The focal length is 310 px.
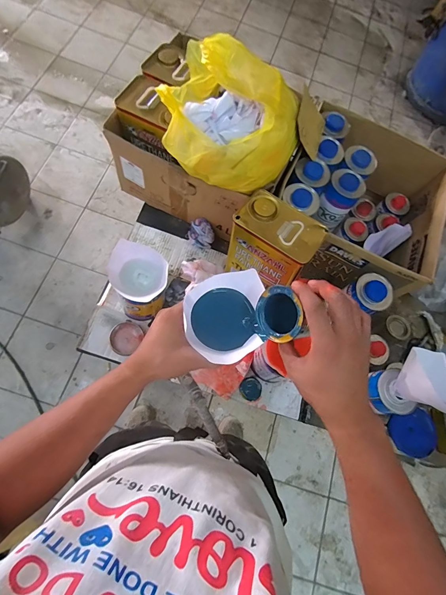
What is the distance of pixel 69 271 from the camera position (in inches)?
56.85

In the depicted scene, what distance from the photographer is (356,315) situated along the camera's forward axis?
34.6cm

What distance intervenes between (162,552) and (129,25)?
2.543 metres

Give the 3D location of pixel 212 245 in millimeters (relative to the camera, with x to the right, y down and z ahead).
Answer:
(-29, -139, 826)

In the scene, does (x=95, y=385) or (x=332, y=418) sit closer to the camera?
(x=332, y=418)

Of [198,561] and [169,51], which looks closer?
[198,561]

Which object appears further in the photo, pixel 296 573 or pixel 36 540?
pixel 296 573

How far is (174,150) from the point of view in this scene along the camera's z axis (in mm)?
560

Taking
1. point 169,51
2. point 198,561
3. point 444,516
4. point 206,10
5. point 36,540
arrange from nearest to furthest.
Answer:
1. point 36,540
2. point 198,561
3. point 169,51
4. point 444,516
5. point 206,10

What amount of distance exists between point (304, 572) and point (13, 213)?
186.7 centimetres

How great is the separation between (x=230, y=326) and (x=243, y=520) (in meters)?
0.222

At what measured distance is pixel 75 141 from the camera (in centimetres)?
167.2

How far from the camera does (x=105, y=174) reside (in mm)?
1613

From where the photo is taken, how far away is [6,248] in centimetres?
140.3

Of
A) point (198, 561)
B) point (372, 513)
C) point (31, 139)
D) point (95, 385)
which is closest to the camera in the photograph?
point (198, 561)

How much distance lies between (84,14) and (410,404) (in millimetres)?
2748

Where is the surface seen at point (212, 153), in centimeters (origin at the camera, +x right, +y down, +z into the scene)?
(-1.9, -25.5, 55.2)

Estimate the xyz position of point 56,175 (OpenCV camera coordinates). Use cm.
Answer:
(-83.2, -61.0, 155.7)

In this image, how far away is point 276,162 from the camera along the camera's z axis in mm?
630

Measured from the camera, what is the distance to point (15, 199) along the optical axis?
1.225 meters

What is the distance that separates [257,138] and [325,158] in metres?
0.271

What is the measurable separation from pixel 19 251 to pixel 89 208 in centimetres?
37.2

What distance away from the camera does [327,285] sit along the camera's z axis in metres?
0.356
